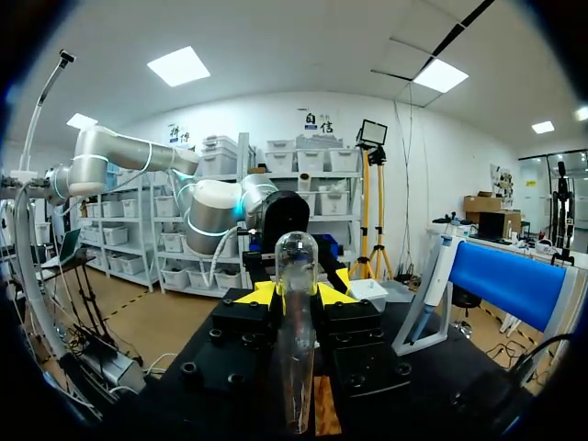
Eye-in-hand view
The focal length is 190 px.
nearer item, the point at x=326, y=125 vs the point at x=346, y=68 ... the point at x=346, y=68
depth of the point at x=140, y=156 ... 0.42 metres
the point at x=217, y=184 depth from viewpoint ... 0.39 metres
distance from the point at x=346, y=68 to the point at x=180, y=152 ... 2.08 metres
farther-by the point at x=456, y=158 vs the point at x=349, y=375 ... 2.28 metres
est. distance the point at x=217, y=184 to the point at x=456, y=158 ... 3.53 metres
